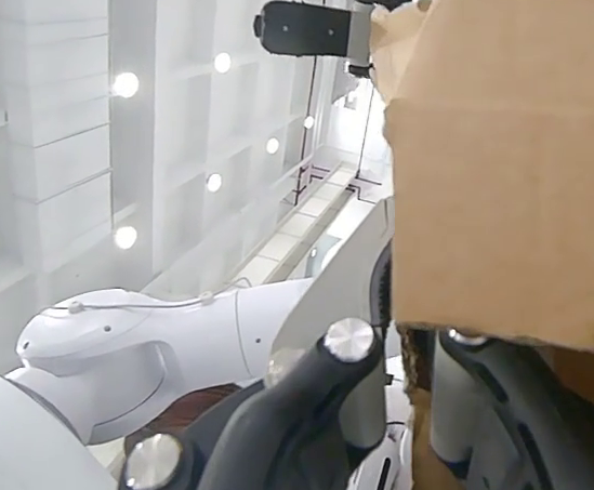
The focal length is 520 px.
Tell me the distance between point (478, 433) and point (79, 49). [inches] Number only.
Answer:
200.1
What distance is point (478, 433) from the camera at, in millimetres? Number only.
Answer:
81
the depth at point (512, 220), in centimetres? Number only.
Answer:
6.9
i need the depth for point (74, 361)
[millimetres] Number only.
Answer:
521
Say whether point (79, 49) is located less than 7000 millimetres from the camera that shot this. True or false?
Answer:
true
